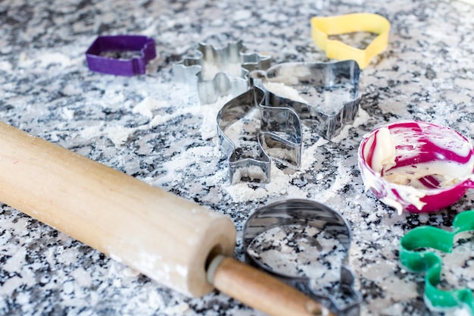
Query: distance from camera to the purple cookie cutter near <120, 46>?
Result: Around 78.5 cm
Query: Does the yellow cookie cutter near <347, 27> fall at a range of less than 53 cm from the camera? True or false?
Result: False
Query: So how far away from us is the spot at pixel <57, 161> in this picture?
Result: Around 57.5 cm
Query: Tell me the distance from the viewpoint to the spot at pixel <61, 176>.
Result: Around 56.5 cm
